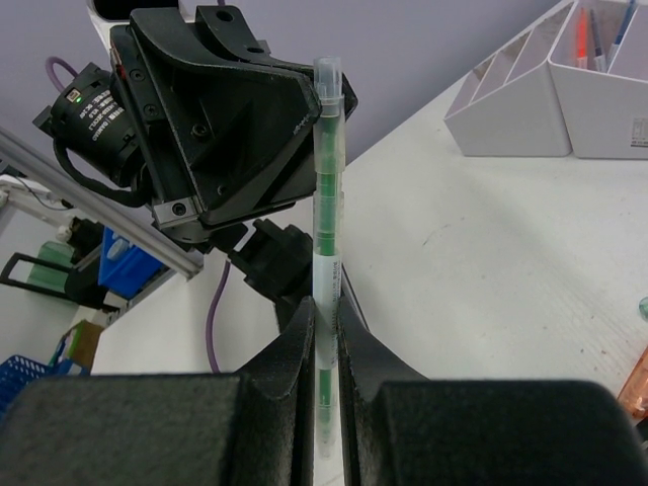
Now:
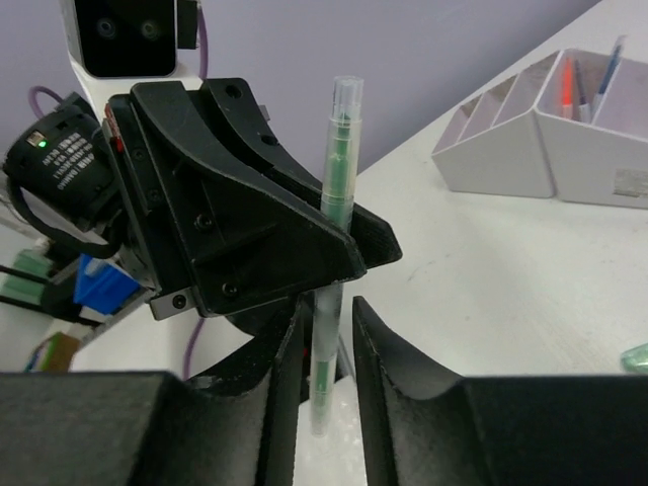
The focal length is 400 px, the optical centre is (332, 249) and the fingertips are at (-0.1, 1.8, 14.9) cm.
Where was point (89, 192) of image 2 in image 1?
[119, 142]
